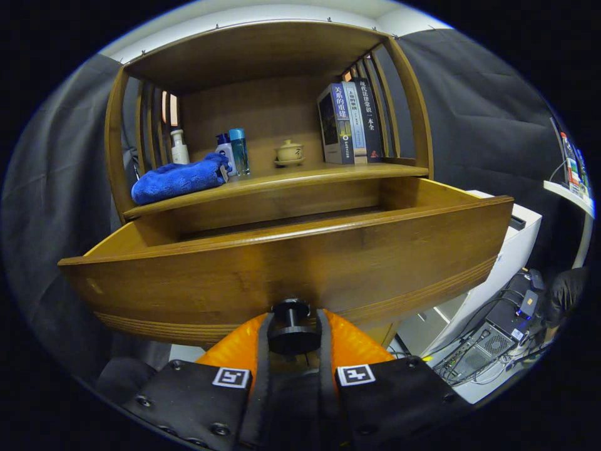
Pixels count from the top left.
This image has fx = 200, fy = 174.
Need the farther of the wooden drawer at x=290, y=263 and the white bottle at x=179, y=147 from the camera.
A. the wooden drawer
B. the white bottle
B
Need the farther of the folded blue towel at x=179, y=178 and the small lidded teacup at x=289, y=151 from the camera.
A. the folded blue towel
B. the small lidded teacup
B
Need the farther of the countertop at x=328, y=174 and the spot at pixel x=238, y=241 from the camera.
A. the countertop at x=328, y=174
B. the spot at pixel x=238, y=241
A
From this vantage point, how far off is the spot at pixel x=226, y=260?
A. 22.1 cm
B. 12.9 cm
B
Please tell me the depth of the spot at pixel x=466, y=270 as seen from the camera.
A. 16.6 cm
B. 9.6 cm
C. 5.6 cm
A
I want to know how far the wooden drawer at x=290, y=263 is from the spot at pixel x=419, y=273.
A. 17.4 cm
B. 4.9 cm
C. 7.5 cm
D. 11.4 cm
D
